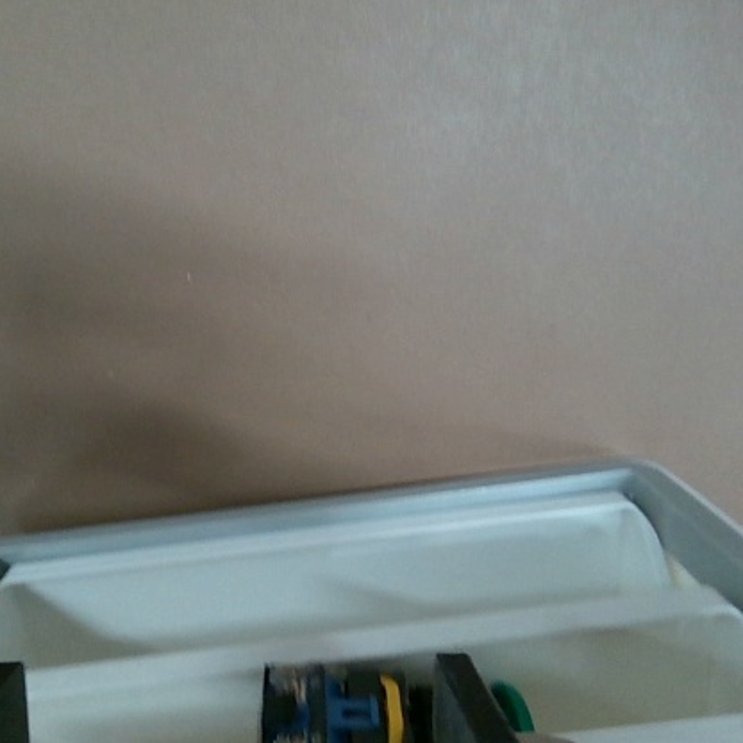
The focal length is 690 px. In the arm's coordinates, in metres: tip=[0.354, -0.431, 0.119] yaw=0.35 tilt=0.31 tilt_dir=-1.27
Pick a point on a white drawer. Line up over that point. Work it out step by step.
White drawer: at (149, 734)
Where the gripper would land: (256, 445)
Error right in the picture ~ -0.031 m
Error up in the picture ~ -0.054 m
Picture right, in the arm's axes = (cos(yaw), sin(yaw)) = (cos(0.35), sin(0.35)) = (0.939, 0.343)
Picture up, in the arm's axes = (-sin(yaw), cos(yaw)) = (-0.343, 0.939)
Move = error right * picture right + error up * picture up = -0.031 * (0.939, 0.343) + (-0.054) * (-0.343, 0.939) = (-0.011, -0.061) m
Target = tip + move = (0.354, -0.431) + (-0.011, -0.061) = (0.343, -0.492) m
Length of the move = sqrt((-0.011)**2 + (-0.061)**2) = 0.062 m
Lined up before the move (within 0.02 m)? 0.062 >= 0.02, so no
